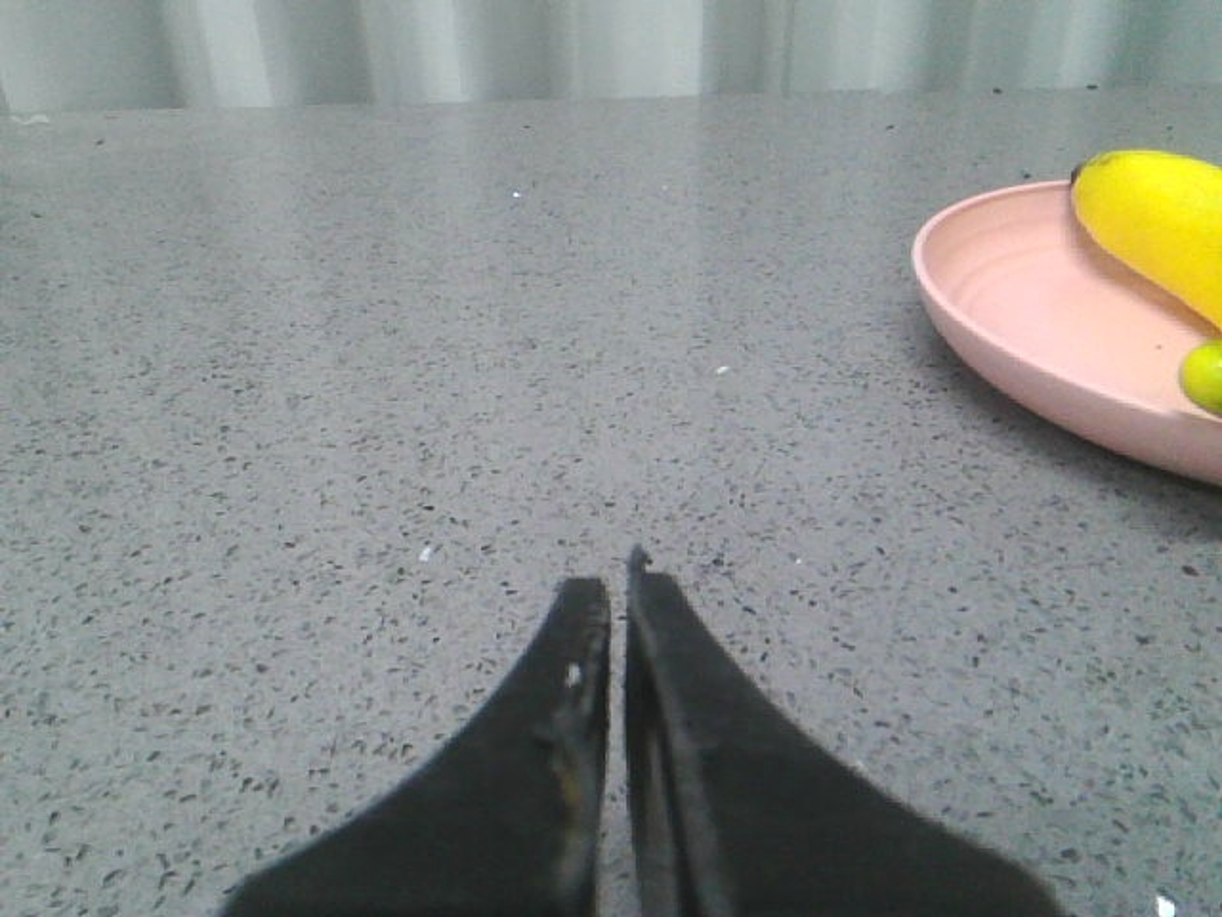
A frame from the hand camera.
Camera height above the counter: 14 cm
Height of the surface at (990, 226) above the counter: 2 cm
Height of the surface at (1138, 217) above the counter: 4 cm
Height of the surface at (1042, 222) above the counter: 2 cm
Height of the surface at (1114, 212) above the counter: 3 cm
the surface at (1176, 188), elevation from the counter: 5 cm
